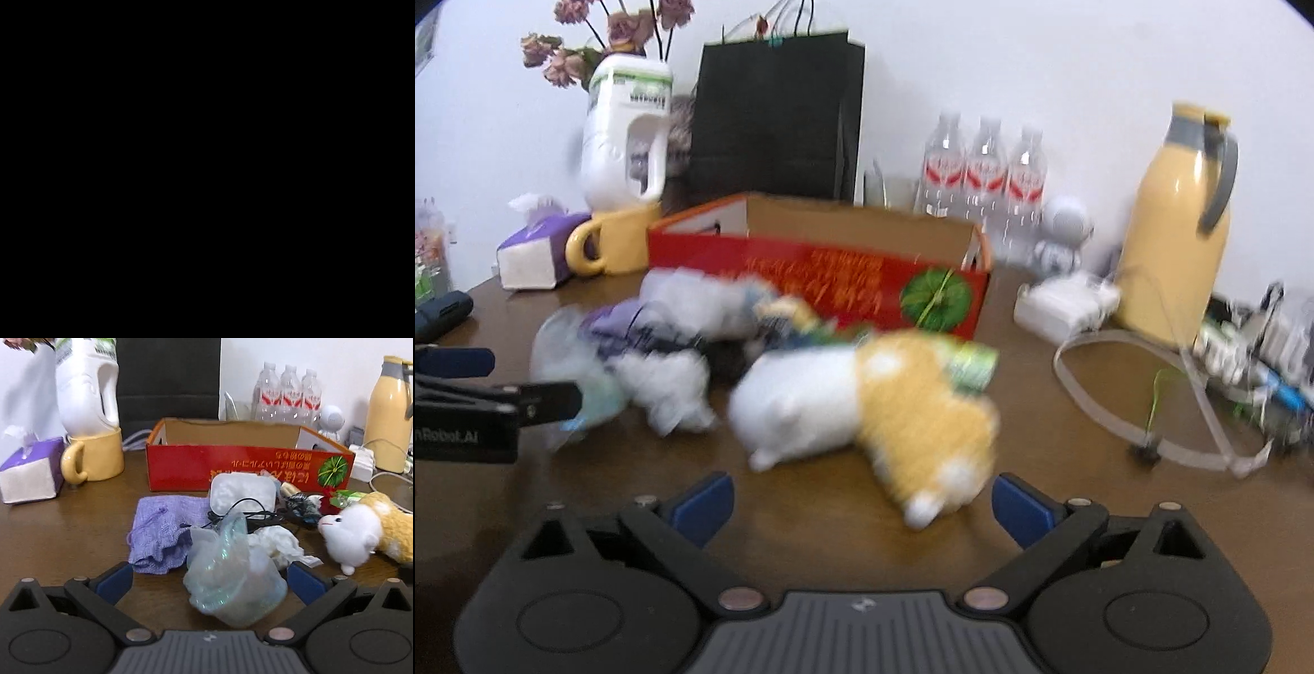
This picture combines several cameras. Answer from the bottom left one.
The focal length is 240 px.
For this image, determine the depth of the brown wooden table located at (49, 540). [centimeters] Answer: around 24.3 cm
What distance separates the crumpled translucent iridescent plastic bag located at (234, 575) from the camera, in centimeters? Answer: around 15.4 cm
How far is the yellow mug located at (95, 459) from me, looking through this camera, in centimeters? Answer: around 36.6 cm
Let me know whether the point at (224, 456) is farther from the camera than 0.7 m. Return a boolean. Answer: false
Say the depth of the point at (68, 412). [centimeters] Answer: around 31.8 cm
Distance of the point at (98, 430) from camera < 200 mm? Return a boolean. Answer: false
